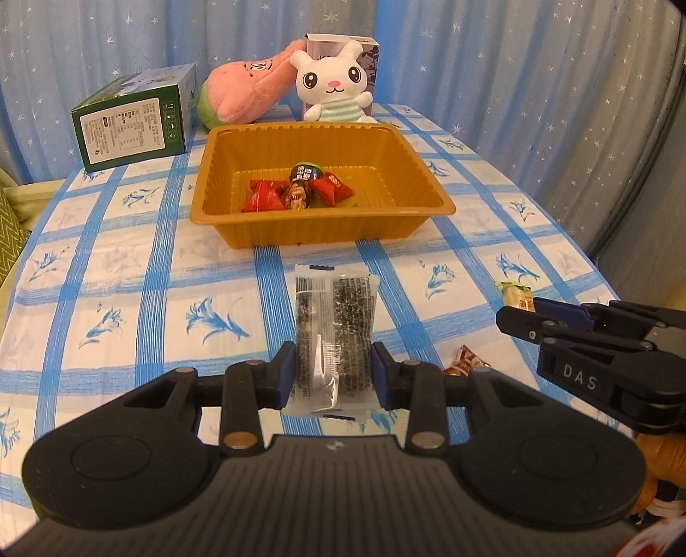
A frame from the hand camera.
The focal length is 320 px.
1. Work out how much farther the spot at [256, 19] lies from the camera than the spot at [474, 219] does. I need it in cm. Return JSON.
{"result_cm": 18.6}
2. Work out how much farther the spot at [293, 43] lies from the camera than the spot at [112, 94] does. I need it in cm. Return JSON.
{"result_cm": 9.7}
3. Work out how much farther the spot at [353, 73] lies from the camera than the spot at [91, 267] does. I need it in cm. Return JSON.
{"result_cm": 16.7}
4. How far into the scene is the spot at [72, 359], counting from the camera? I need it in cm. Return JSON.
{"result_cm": 21.9}
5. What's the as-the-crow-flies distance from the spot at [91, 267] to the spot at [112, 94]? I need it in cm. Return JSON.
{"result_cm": 32.4}
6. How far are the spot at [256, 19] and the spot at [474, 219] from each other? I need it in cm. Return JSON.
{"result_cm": 71.6}
